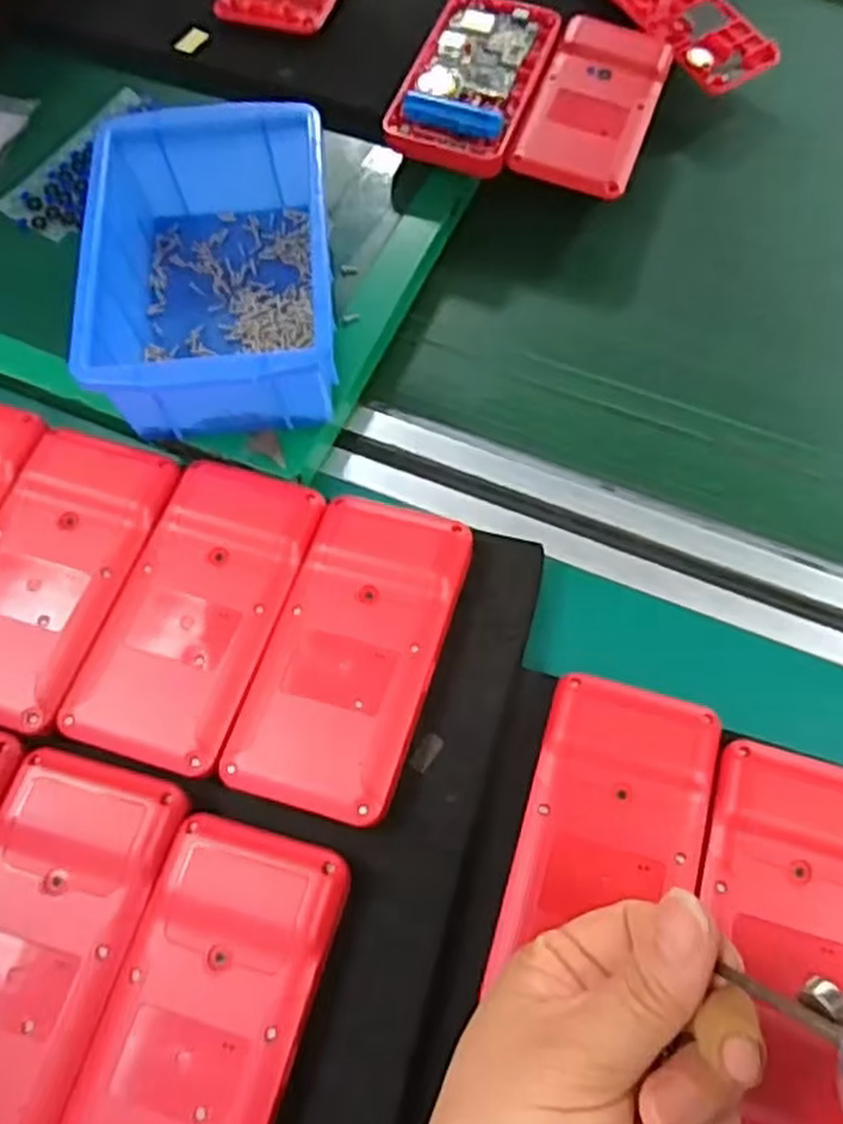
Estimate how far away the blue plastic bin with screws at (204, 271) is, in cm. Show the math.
Edge pixels: (206, 103), (206, 436)
Real size ≈ 14.6 cm
Apparent size = 436 − 103 = 333 px
Focal length ≈ 810 px
Depth = focal length × real size / apparent size = 810 × 14.6 / 333 = 35.5 cm
